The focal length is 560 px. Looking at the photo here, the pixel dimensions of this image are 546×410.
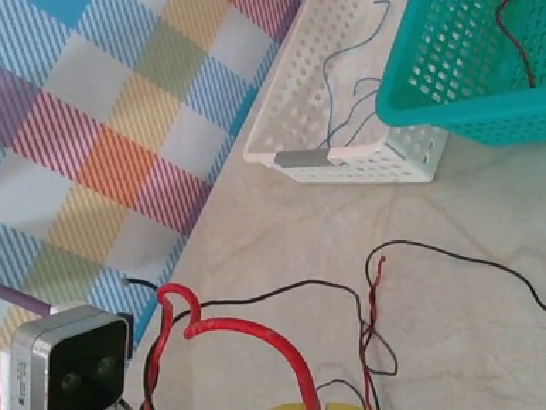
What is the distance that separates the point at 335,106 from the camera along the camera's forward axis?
0.66m

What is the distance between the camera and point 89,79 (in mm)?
762

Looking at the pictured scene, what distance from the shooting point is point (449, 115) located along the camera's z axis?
1.230 feet

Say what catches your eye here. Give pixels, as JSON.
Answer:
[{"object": "red cable", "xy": [304, 389]}]

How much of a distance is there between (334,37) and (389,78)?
0.26m

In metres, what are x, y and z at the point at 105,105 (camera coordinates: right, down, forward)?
(-0.226, -0.135, 0.775)

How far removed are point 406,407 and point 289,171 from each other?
0.27m

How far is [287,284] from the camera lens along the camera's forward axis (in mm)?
590

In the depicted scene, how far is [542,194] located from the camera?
41.2 centimetres

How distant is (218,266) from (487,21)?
0.42m

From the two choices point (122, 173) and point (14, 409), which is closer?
point (14, 409)

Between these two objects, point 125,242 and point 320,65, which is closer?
point 320,65

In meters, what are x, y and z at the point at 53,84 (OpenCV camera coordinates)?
(-0.280, -0.154, 0.736)

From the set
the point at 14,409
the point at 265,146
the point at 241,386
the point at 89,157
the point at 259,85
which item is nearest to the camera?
the point at 14,409

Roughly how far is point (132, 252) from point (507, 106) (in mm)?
606

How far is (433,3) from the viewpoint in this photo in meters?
0.47

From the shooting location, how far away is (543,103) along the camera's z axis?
317 mm

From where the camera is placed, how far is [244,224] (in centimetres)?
71.0
